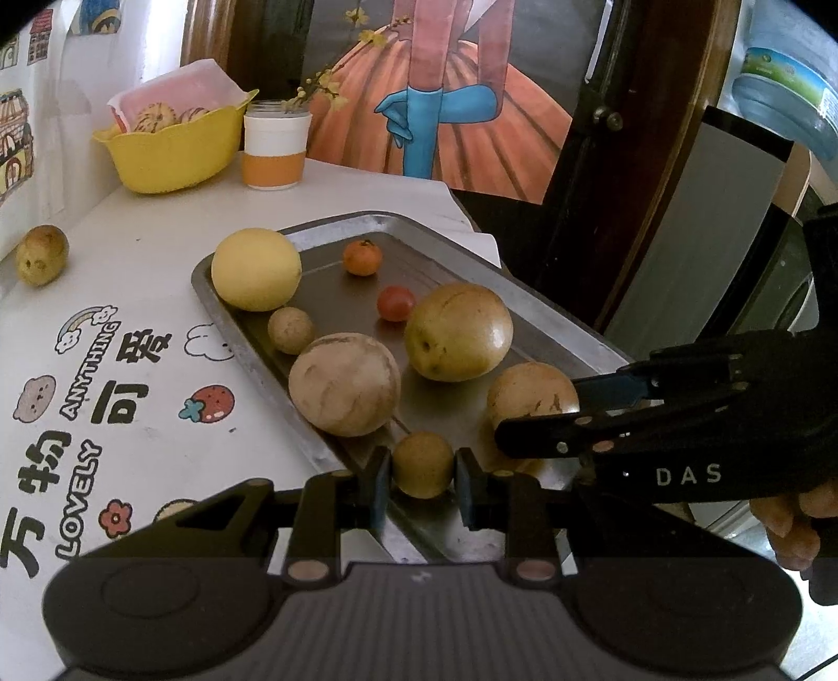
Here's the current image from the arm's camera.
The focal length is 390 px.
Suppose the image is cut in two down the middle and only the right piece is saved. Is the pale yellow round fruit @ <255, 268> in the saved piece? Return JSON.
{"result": "no"}

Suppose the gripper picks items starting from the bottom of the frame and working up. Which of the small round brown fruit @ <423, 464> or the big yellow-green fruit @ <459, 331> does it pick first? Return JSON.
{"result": "the small round brown fruit"}

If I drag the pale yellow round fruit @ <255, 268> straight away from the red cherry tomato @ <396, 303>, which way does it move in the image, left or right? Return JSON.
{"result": "left"}

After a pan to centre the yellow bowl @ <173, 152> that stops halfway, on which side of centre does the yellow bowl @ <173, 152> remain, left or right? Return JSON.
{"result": "left"}

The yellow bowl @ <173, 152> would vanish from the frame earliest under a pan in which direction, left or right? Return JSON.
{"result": "right"}

